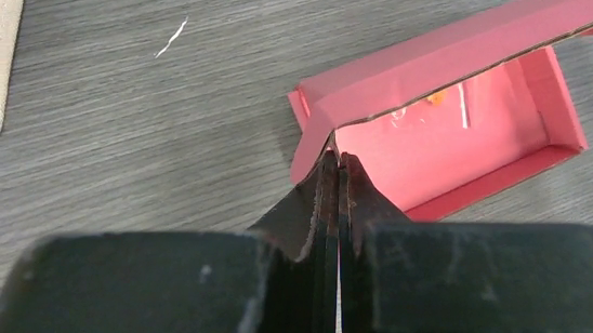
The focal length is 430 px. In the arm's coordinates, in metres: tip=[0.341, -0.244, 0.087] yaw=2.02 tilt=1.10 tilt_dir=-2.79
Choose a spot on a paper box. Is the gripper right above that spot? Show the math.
Paper box: pixel (456, 112)
Going straight down, the gripper lands at: (314, 176)
Gap right in the image ≈ 0.077 m
Gap up in the image ≈ 0.034 m
Image right, in the arm's axes = (cos(yaw), sin(yaw)) = (cos(2.02), sin(2.02)) = (-0.434, 0.901)
Image up, in the arm's axes = (-sin(yaw), cos(yaw)) = (-0.901, -0.434)
Move = gap right × image right + gap up × image up = 0.077 × (-0.434, 0.901) + 0.034 × (-0.901, -0.434) = (-0.064, 0.055) m
New position = tip + move = (0.341, -0.244) + (-0.064, 0.055) = (0.277, -0.189) m
Length of the move = √((-0.064)² + 0.055²) = 0.084 m
Lined up (within 0.02 m)? 0.084 ≥ 0.02, so no
